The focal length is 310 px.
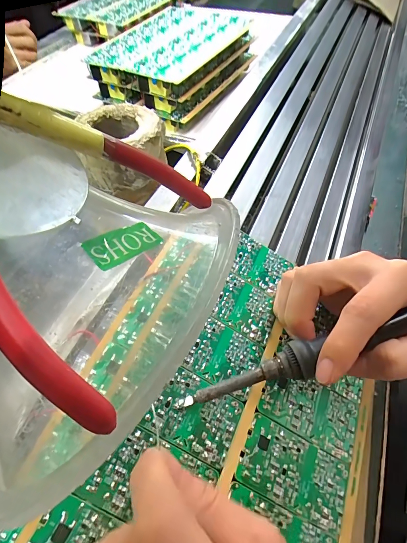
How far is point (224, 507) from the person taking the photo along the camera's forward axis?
5.22 inches

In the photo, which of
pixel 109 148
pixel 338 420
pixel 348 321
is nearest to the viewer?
pixel 109 148

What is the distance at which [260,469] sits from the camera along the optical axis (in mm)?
189

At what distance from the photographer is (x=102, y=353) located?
0.21 metres

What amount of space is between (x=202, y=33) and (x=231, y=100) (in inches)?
8.96

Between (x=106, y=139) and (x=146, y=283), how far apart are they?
0.12m

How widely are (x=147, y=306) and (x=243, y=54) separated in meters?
0.47

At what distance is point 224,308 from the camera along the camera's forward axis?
0.743 ft

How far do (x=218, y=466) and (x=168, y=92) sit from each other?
40.4 cm

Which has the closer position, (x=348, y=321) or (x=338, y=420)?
(x=348, y=321)

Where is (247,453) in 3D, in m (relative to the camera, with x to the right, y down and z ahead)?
(0.027, 0.110, 0.191)

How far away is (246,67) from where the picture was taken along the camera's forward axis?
52.1 centimetres

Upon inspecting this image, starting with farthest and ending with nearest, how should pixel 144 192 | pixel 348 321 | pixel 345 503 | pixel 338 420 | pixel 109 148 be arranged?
pixel 144 192 → pixel 338 420 → pixel 345 503 → pixel 348 321 → pixel 109 148

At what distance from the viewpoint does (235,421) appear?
0.20m

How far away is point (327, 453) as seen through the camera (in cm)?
20.8

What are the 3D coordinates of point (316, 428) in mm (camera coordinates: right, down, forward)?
(76, 105, 212)

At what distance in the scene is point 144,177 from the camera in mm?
334

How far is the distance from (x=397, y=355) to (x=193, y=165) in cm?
26.8

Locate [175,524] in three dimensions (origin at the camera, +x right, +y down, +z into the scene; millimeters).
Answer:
(-9, 81, 101)

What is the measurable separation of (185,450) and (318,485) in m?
0.09

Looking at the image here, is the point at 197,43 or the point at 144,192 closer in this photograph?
the point at 144,192

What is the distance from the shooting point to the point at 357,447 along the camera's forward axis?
0.715 feet

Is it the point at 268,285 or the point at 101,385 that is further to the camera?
the point at 268,285
